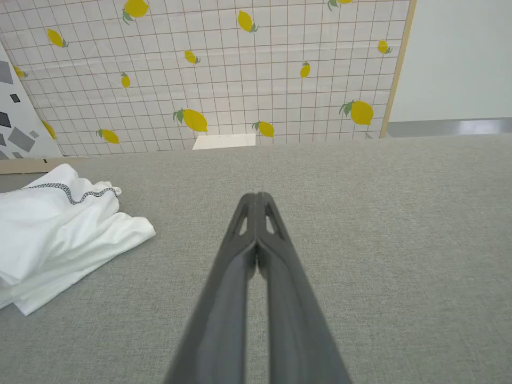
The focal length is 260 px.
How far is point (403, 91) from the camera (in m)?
1.012
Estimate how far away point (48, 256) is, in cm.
21.3
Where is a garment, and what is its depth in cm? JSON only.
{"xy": [20, 246], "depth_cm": 19.4}
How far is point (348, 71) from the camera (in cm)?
82.5
